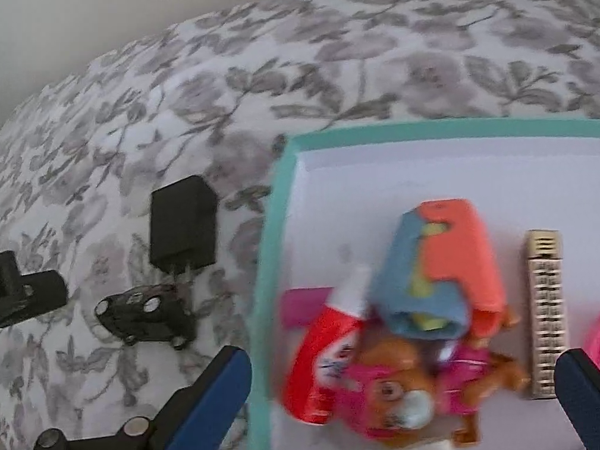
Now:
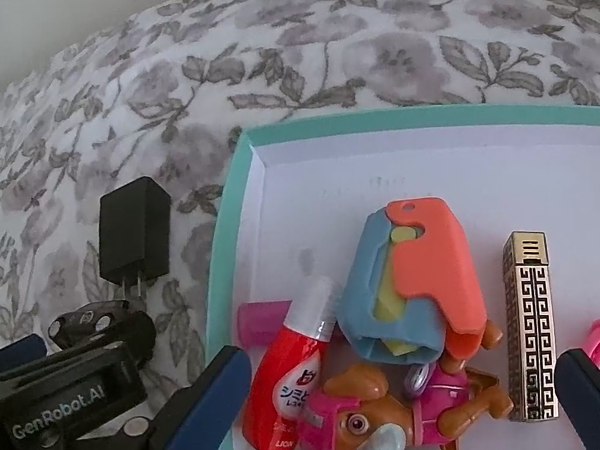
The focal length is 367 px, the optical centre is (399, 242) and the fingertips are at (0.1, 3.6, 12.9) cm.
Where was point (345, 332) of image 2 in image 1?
[381, 312]
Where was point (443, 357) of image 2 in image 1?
[467, 334]
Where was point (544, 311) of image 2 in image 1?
[557, 299]
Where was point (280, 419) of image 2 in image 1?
[318, 389]
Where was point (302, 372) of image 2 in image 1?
[341, 347]
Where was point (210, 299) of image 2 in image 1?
[257, 286]
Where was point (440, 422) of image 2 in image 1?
[463, 392]
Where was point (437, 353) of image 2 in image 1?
[462, 329]
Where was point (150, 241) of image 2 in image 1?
[199, 234]
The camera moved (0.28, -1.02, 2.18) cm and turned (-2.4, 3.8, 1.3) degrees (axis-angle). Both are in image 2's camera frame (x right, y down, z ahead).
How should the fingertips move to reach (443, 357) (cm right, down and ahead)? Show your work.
In image 1: (467, 334)
Lens distortion: small
Without the rotation = (467, 334) rotated by (2.4, -3.8, -1.3) degrees = (443, 316)
Shift in y = 316 − 357 = -41 px
Pixels from centre = 316 − 242 = 74 px
Depth = (focal length × move down − pixels from centre × move ahead) / shift = (367 × (-1.02) − 74 × 2.18) / (-41) = (-374.34 − 161.32) / (-41) = -535.66 / (-41) = 13.1 cm
Right of the camera ≈ 1.6 cm
Down from the camera ≈ 4.3 cm
Offset = (right, down, depth) − fingertips = (1.6, 4.3, 13.1) − (0.1, 3.6, 12.9) = (1.5, 0.7, 0.2) cm
Would closing now pinch that exact spot? yes
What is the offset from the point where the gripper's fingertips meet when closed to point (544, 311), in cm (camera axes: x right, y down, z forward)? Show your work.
In image 1: (557, 299)
Lens distortion: large, but it mostly cancels out here
Without the rotation = (557, 299) rotated by (2.4, -3.8, -1.3) degrees = (529, 279)
Shift in y = 279 − 311 = -32 px
Pixels from centre = 279 − 242 = 37 px
Depth = (focal length × move down − pixels from centre × move ahead) / shift = (367 × (-1.02) − 37 × 2.18) / (-32) = (-374.34 − 80.66) / (-32) = -455 / (-32) = 14.2 cm
Right of the camera ≈ 6.0 cm
Down from the camera ≈ 2.9 cm
Offset = (right, down, depth) − fingertips = (6.0, 2.9, 14.2) − (0.1, 3.6, 12.9) = (5.9, -0.7, 1.3) cm
Would closing now pinch that exact spot? no
